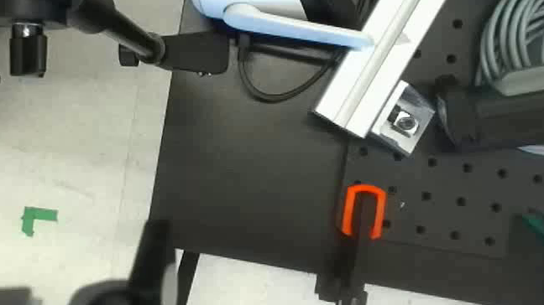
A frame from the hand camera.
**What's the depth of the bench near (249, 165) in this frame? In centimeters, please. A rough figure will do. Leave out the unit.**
49

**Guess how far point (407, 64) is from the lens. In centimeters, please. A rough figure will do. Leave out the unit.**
49

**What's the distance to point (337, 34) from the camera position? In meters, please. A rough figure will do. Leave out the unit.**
0.45

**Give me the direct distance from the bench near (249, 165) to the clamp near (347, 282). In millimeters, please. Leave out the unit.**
120

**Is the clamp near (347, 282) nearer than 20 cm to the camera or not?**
No.

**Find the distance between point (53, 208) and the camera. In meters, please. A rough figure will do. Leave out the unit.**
1.29

